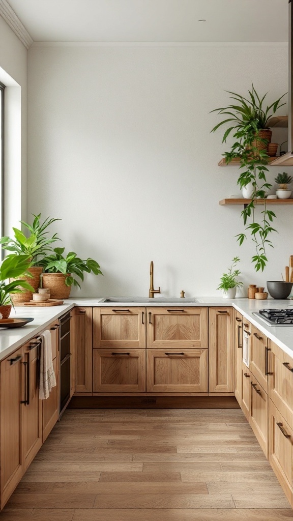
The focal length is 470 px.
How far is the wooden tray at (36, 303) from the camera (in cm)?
362.7
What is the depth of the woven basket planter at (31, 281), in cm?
385.5
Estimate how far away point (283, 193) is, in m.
4.047
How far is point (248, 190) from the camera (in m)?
4.039
